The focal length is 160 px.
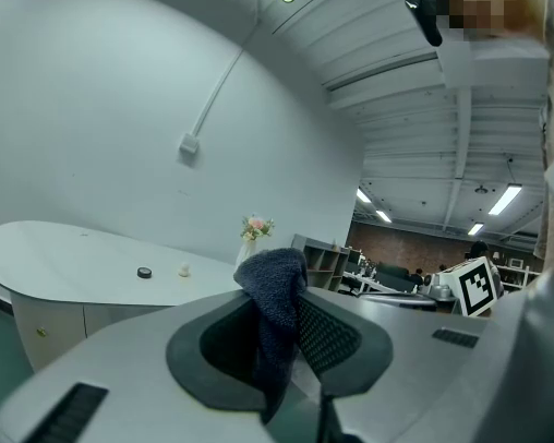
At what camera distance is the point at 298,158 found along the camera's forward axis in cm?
129.8

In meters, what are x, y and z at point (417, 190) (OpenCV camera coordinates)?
(2.992, -0.620, 2.867)

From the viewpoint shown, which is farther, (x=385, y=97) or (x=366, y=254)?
(x=366, y=254)

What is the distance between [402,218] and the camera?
16.298 ft

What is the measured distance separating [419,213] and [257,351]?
18.938ft

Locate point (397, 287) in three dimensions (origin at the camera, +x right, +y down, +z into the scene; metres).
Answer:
(2.465, 1.387, 2.862)

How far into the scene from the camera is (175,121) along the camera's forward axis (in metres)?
0.71

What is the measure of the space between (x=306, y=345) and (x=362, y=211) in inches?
224.33

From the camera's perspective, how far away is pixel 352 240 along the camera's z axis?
18.681 ft

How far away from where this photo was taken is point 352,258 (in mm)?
3700

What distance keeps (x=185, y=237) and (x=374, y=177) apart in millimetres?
3526

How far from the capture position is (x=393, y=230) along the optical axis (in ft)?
16.00

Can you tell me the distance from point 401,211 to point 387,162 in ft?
9.61

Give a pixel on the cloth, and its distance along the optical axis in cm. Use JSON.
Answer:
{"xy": [276, 302], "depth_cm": 9.3}

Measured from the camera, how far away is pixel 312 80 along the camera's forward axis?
126.0cm

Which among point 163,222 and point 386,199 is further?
point 386,199

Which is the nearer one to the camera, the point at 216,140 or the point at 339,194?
the point at 216,140

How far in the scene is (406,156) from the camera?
2.04m
